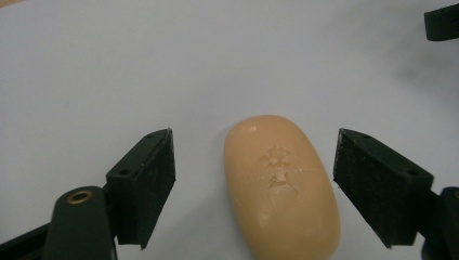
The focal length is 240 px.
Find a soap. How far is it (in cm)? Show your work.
Pixel: (282, 183)
Endpoints: (232, 203), (327, 177)
Size in the image = sqrt((327 - 232)^2 + (203 - 177)^2) = 98 px
True size: about 5.6 cm
Depth = focal length * true size / size in the image = 240 * 5.6 / 98 = 13.7 cm
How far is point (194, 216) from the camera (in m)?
0.14
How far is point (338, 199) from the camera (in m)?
0.15
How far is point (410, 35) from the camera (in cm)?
24.3
